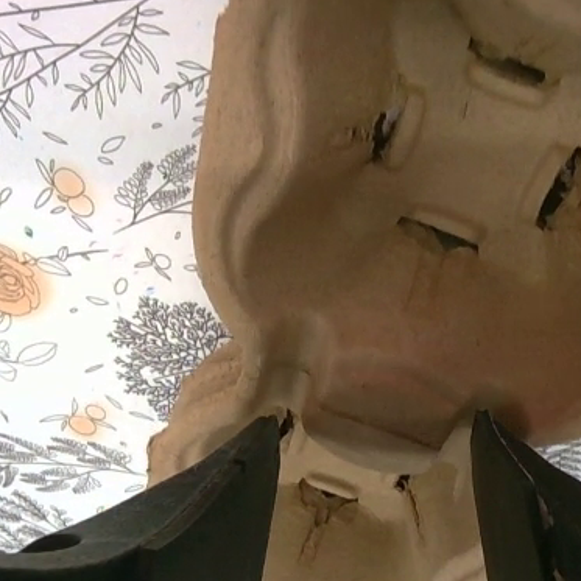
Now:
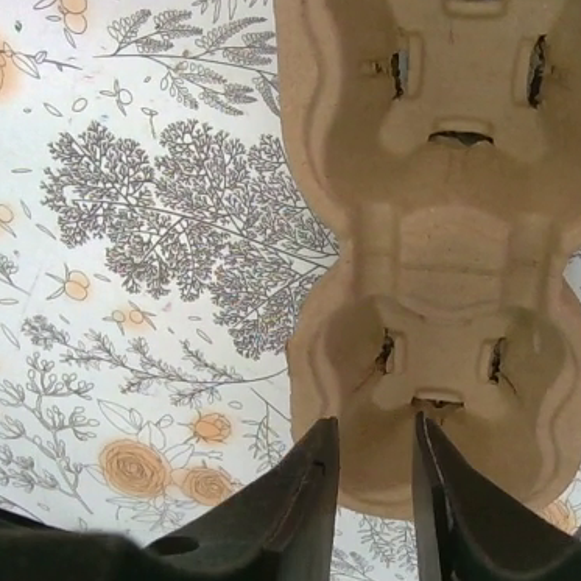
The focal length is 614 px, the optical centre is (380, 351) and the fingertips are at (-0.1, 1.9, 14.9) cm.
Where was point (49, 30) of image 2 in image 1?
[59, 224]
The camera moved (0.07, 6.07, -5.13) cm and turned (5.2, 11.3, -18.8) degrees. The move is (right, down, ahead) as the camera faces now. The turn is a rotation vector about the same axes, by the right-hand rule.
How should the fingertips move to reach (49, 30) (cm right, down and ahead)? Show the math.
Same point in image 1: (59, 224)
Lens distortion: small
Without the rotation = (59, 224) rotated by (-5.2, -11.3, 18.8) degrees = (-44, 141)
Shift in y = 141 - 30 = 111 px
Pixels from centre = 141 - 351 = -210 px
Depth = (focal length * move down - pixels from centre * move ahead) / shift = (614 * 6.07 - (-210) * (-5.13)) / 111 = (3726.98 - 1077.3) / 111 = 2649.68 / 111 = 23.9 cm
Right of the camera: about -13.1 cm
Down from the camera: about -12.7 cm
From the fingertips = (right, down, depth) - fingertips = (-13.1, -12.7, 23.9) - (-0.1, 1.9, 14.9) = (-13.0, -14.6, 9.0) cm
Would the fingertips close on that exact spot? no
